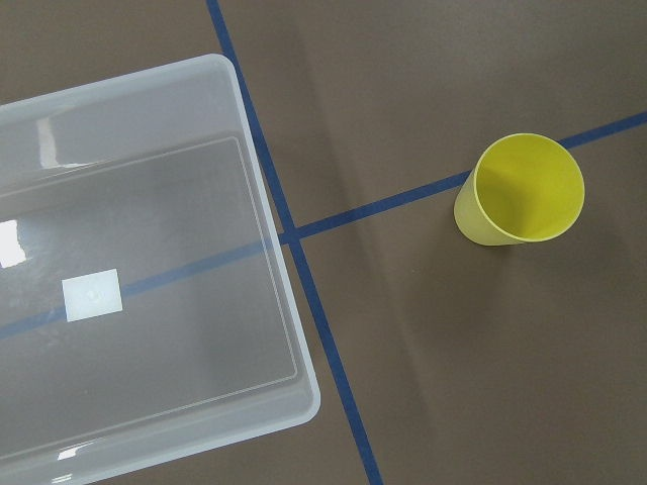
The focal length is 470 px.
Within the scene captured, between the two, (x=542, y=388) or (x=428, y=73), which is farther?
(x=428, y=73)

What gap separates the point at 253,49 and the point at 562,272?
33.2cm

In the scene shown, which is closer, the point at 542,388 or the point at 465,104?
the point at 542,388

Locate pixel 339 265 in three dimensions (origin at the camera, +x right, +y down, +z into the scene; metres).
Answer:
(0.013, 0.017, 0.393)

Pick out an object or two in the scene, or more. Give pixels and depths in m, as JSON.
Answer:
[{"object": "frosted translucent box", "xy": [142, 273], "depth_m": 0.387}, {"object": "small yellow cup", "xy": [520, 192], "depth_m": 0.391}]

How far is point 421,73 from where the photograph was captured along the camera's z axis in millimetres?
422

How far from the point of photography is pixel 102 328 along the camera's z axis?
1.245 ft

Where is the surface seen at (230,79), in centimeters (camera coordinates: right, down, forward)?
(-6.2, -11.2, 31.6)

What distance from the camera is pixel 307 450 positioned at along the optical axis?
368 mm

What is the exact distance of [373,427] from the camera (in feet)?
1.220

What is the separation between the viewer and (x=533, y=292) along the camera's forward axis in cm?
39.2

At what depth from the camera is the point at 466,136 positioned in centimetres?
41.3

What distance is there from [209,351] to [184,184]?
0.464 ft

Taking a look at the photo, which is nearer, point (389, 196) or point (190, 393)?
point (190, 393)

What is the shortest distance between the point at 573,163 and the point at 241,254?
26.0 cm

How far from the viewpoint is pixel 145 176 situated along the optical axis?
15.77 inches

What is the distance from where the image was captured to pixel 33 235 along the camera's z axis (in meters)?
0.391

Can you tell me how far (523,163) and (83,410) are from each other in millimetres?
395
